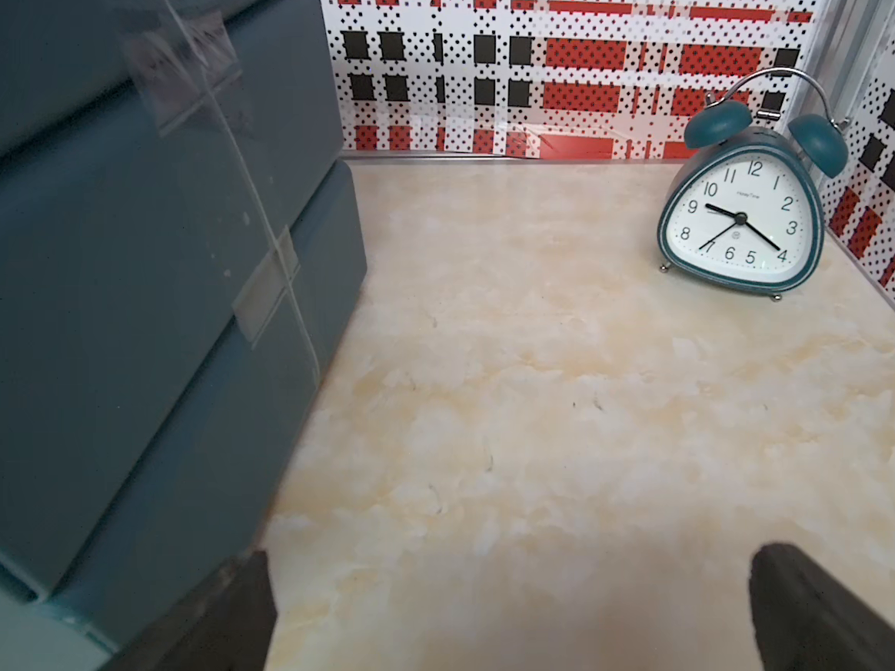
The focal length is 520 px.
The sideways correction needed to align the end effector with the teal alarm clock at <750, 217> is 13 centimetres right.
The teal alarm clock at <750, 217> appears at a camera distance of 29 centimetres.
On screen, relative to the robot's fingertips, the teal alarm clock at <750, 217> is higher.
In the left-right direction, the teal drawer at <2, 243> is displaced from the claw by 9 centimetres left.
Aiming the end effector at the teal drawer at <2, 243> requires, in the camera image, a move up.
